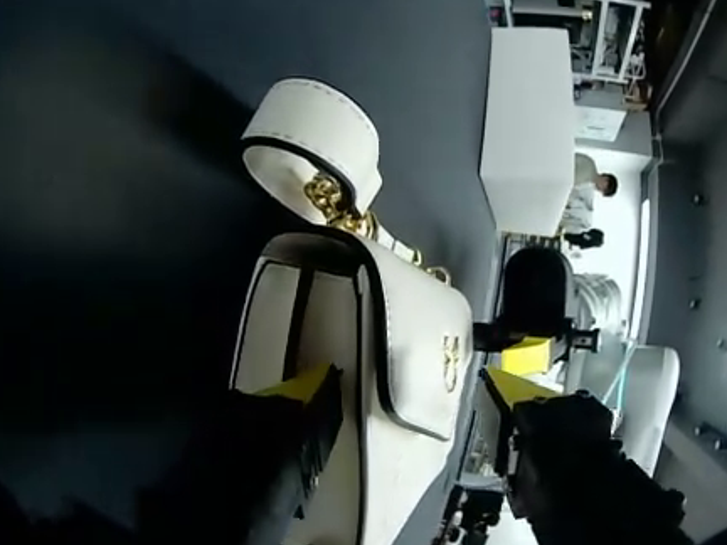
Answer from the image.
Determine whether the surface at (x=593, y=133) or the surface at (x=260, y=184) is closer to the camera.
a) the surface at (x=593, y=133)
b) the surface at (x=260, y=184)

b

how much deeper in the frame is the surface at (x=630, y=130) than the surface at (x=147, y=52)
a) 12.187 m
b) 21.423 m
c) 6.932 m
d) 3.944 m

d

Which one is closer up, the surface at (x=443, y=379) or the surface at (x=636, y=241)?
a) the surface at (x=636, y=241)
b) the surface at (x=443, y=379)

b

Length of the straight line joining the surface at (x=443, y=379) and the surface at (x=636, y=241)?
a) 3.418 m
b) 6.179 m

b

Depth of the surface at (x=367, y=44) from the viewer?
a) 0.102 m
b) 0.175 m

b

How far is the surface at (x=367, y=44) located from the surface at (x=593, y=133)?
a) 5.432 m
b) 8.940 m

a

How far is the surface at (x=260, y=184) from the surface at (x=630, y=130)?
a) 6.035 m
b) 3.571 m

a

